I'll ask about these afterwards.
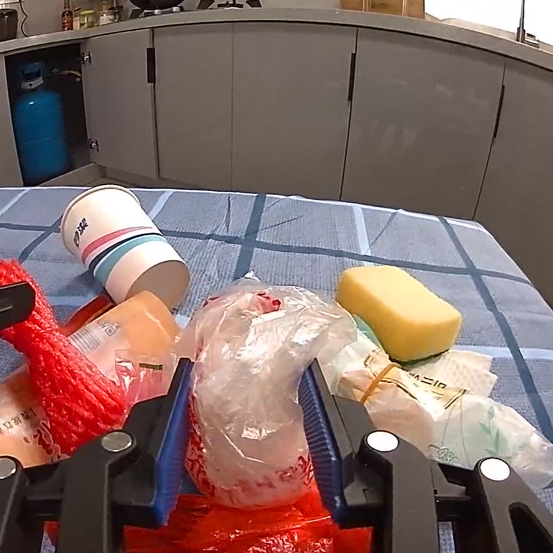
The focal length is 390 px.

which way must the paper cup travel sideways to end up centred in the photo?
right

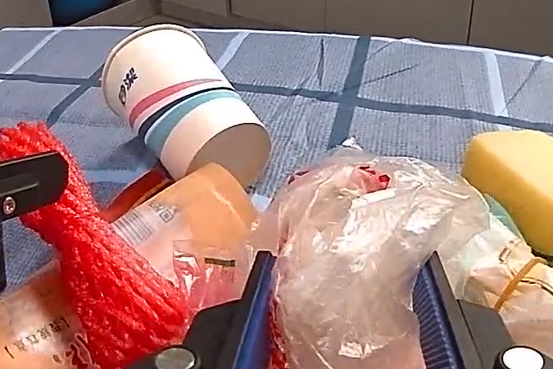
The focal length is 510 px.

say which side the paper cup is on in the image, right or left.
left

